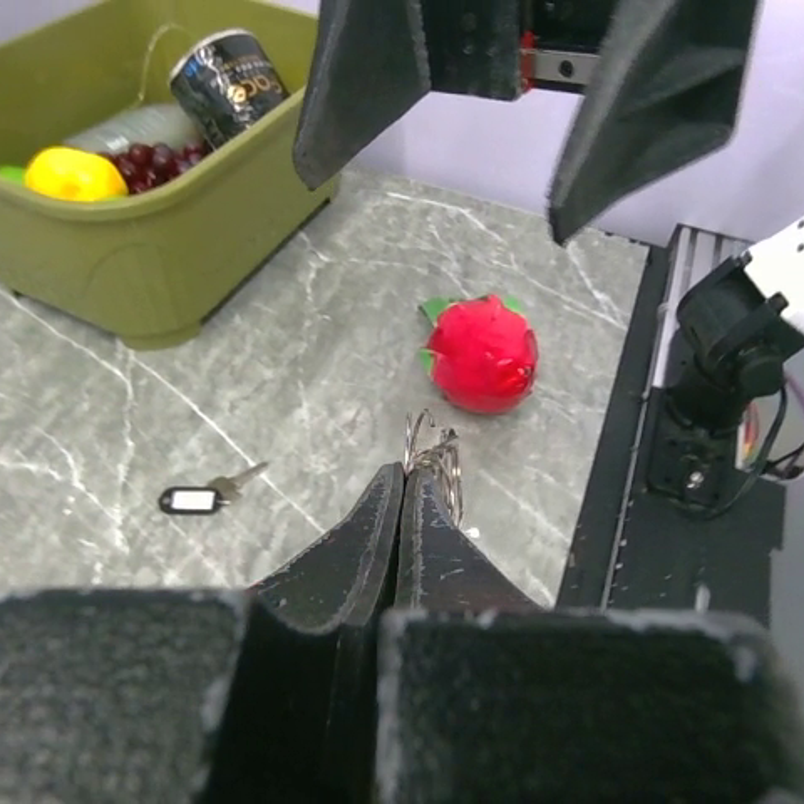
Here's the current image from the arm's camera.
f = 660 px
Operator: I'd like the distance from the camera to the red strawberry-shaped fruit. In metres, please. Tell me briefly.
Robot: 0.503 m or so.
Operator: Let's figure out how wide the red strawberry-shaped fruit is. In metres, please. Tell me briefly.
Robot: I'd put it at 0.092 m.
